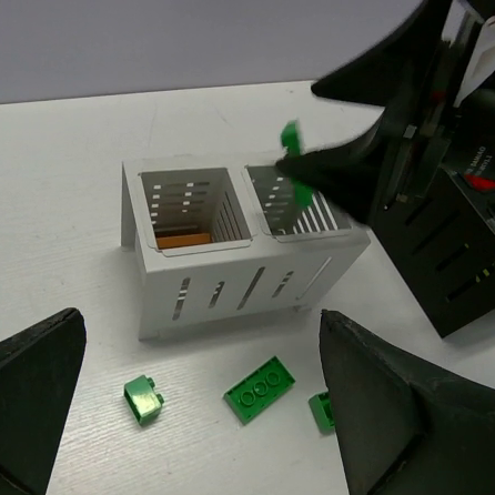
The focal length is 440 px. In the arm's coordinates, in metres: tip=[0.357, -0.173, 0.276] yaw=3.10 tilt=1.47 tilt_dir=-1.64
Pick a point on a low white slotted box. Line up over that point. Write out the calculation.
Low white slotted box: at (274, 255)
Going straight down, the gripper lands at: (143, 456)
Error right in the picture: about 0.078 m
Error up in the picture: about 0.126 m
Picture right, in the arm's axes = (cos(yaw), sin(yaw)) = (cos(3.10), sin(3.10)) = (-0.999, 0.042)
Picture up, in the arm's axes = (-sin(yaw), cos(yaw)) = (-0.042, -0.999)
Move = error right * picture right + error up * picture up = 0.078 * (-0.999, 0.042) + 0.126 * (-0.042, -0.999) = (-0.083, -0.123) m
Target = tip + move = (0.357, -0.173) + (-0.083, -0.123) = (0.274, -0.296) m
Length of the move = sqrt((-0.083)^2 + (-0.123)^2) = 0.148 m
Already lined up (within 0.02 m)? 0.148 >= 0.02, so no
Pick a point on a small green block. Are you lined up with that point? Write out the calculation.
Small green block: at (260, 389)
Going straight down, the gripper lands at: (143, 456)
Error right in the picture: about 0.101 m
Error up in the picture: about 0.063 m
Picture right, in the arm's axes = (cos(yaw), sin(yaw)) = (cos(3.10), sin(3.10)) = (-0.999, 0.042)
Picture up, in the arm's axes = (-sin(yaw), cos(yaw)) = (-0.042, -0.999)
Move = error right * picture right + error up * picture up = 0.101 * (-0.999, 0.042) + 0.063 * (-0.042, -0.999) = (-0.104, -0.059) m
Target = tip + move = (0.357, -0.173) + (-0.104, -0.059) = (0.253, -0.232) m
Length of the move = sqrt((-0.104)^2 + (-0.059)^2) = 0.120 m
Lined up (within 0.02 m)? 0.120 >= 0.02, so no
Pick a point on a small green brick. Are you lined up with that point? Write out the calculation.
Small green brick: at (319, 404)
Going straight down, the gripper lands at: (143, 456)
Error right in the picture: about 0.154 m
Error up in the picture: about 0.048 m
Picture right, in the arm's axes = (cos(yaw), sin(yaw)) = (cos(3.10), sin(3.10)) = (-0.999, 0.042)
Picture up, in the arm's axes = (-sin(yaw), cos(yaw)) = (-0.042, -0.999)
Move = error right * picture right + error up * picture up = 0.154 * (-0.999, 0.042) + 0.048 * (-0.042, -0.999) = (-0.156, -0.041) m
Target = tip + move = (0.357, -0.173) + (-0.156, -0.041) = (0.201, -0.214) m
Length of the move = sqrt((-0.156)^2 + (-0.041)^2) = 0.161 m
Lined up (within 0.02 m)? 0.161 >= 0.02, so no
